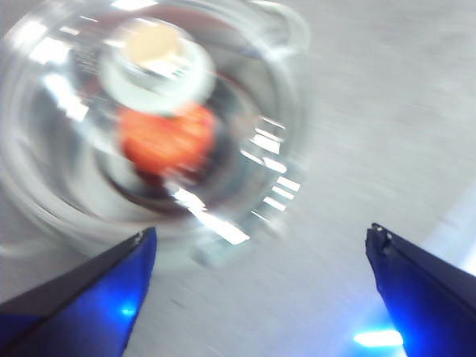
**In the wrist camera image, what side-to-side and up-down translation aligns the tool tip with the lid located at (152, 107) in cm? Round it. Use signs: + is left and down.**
(8, -2)

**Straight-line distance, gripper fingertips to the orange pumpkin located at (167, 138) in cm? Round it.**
20

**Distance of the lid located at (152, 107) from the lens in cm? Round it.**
26

